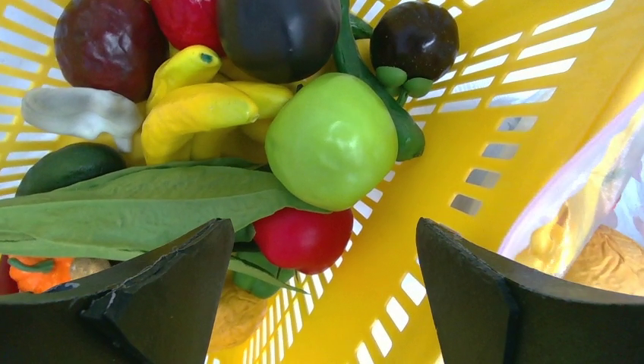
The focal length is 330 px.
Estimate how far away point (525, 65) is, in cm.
17.3
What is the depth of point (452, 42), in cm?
22.7
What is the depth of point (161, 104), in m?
0.210
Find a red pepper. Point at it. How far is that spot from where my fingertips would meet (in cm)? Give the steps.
Where the fingertips would meet: pixel (321, 228), depth ~ 14.9 cm
Red pepper: pixel (301, 236), depth ~ 22.1 cm
Ahead = object depth - fingertip depth = 22.1 - 14.9 = 7.2 cm
Right of the fingertips ~ -1.4 cm
Down from the fingertips ~ 1.5 cm
Straight-line distance = sqrt(ahead**2 + right**2 + down**2) = sqrt(7.2**2 + (-1.4)**2 + 1.5**2) = 7.5 cm
